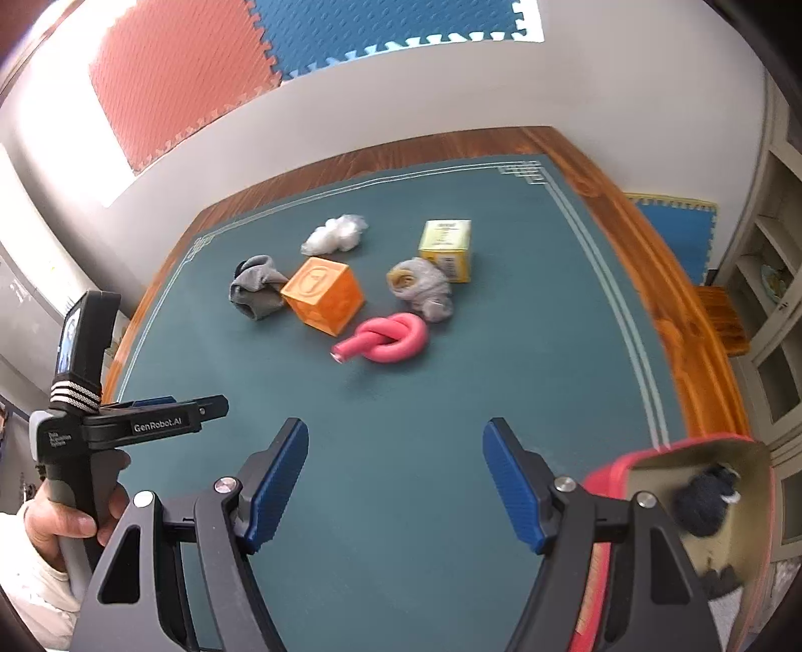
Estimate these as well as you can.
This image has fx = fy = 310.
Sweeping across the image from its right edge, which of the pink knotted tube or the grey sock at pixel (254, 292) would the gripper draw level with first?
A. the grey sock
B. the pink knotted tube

B. the pink knotted tube

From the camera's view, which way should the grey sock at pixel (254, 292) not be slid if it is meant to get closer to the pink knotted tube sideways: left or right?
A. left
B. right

A. left

